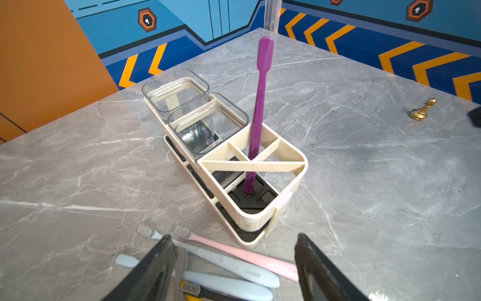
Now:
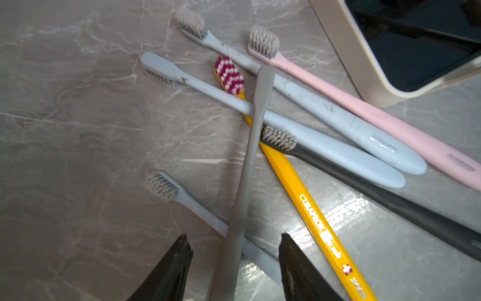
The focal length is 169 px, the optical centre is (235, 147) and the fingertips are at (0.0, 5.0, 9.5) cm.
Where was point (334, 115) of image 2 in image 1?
[223, 263]
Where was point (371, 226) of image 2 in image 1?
out of view
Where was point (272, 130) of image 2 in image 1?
[187, 285]
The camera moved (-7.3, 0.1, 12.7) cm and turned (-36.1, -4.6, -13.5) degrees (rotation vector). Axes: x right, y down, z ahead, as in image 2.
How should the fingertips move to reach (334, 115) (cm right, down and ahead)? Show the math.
In image 1: (223, 263)
Lens distortion: small
Without the rotation = (223, 263) rotated by (36.1, 4.6, 13.5) degrees = (227, 139)
Shift in x = 227 - 334 = -107 px
Pixels from centre = 227 - 235 = -8 px
Depth = (focal length · move right - pixels from centre · move ahead) / shift = (169 · (-7.3) - (-8) · 12.7) / (-107) = (-1233.7 - (-101.6)) / (-107) = -1132.1 / (-107) = 10.6 cm
Right of the camera = (x - centre x) · depth / focal length = (334 - 235) · 10.6 / 169 = 6.2 cm
Down from the camera = (y - centre y) · depth / focal length = (115 - 147) · 10.6 / 169 = -2.0 cm
Offset = (right, down, depth) - fingertips = (6.2, -2.0, 10.6) - (0.0, 5.0, 9.5) = (6.2, -7.0, 1.1) cm
Between the fingers? no
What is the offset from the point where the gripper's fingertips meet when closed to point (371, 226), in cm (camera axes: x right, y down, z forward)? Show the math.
In image 1: out of view, so can't triangulate
Depth ≈ 11.3 cm
Right of the camera ≈ 9.1 cm
Down from the camera ≈ 5.0 cm
Offset = (right, down, depth) - fingertips = (9.1, 5.0, 11.3) - (0.0, 5.0, 9.5) = (9.1, 0.0, 1.8) cm
Between the fingers? no
